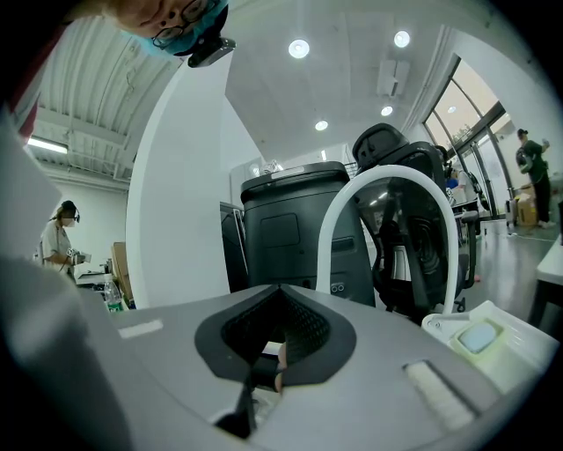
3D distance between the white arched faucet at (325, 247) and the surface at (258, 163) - 191.2 cm
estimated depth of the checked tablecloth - not in frame
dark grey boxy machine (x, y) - (286, 233)
